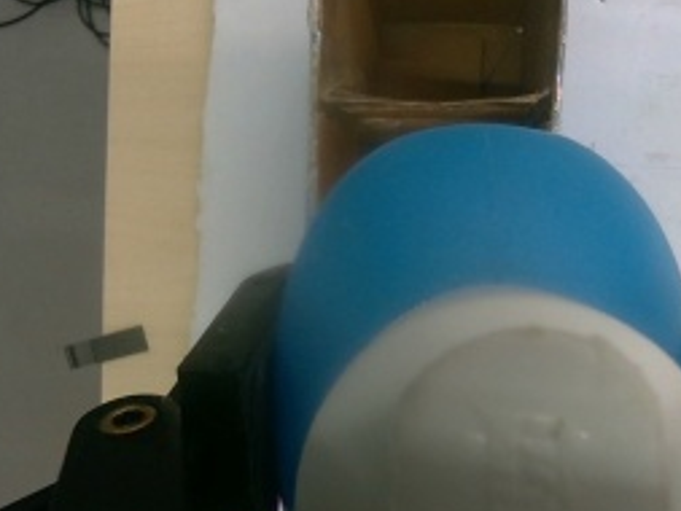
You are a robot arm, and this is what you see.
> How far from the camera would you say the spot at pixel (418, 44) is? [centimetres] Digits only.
40.3
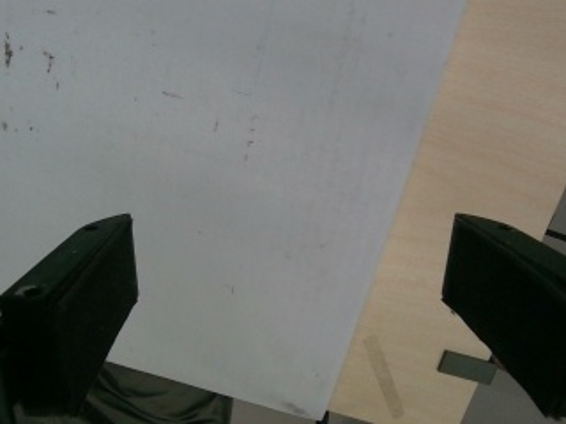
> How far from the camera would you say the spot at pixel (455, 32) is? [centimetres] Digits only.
26.2
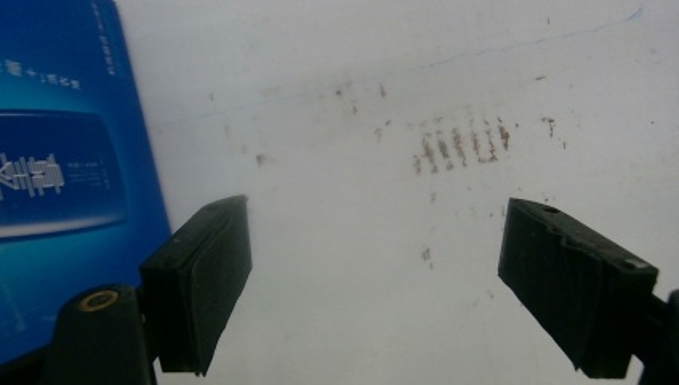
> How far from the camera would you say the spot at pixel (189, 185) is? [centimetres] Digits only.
26.5
